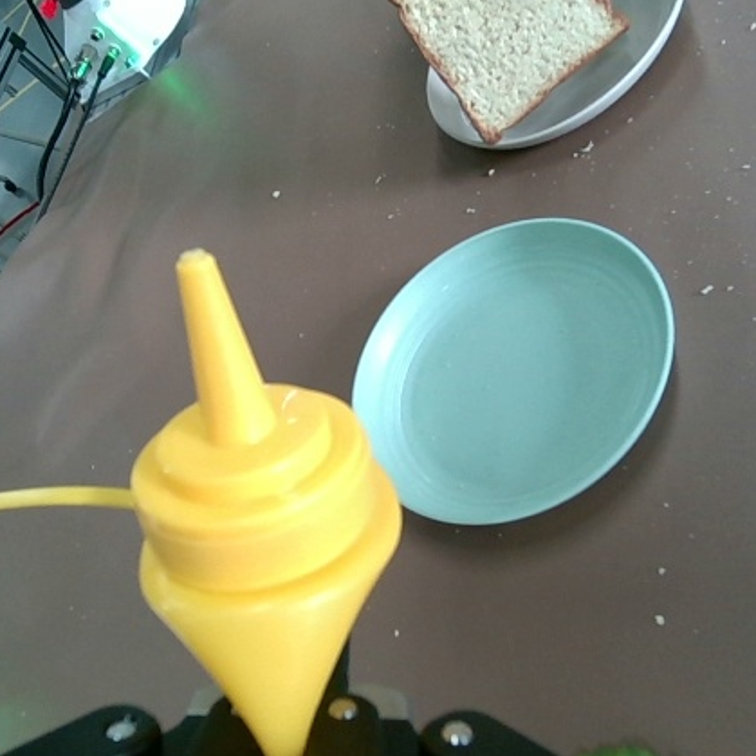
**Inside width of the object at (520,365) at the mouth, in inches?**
7.3

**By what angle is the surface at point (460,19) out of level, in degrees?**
41

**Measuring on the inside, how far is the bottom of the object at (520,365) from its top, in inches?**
0.9

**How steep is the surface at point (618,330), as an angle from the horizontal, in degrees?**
15

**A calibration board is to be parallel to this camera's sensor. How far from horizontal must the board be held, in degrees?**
45

